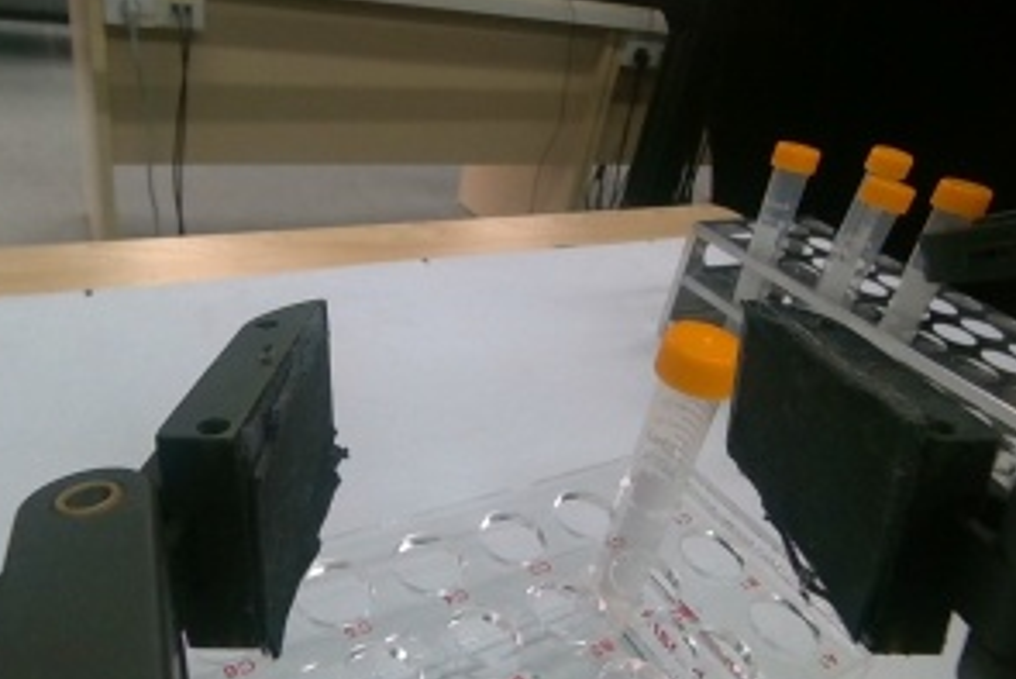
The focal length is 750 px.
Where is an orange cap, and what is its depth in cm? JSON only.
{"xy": [697, 346], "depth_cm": 18.4}
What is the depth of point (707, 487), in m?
0.215
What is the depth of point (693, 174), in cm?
160.2
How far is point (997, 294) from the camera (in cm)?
111.4
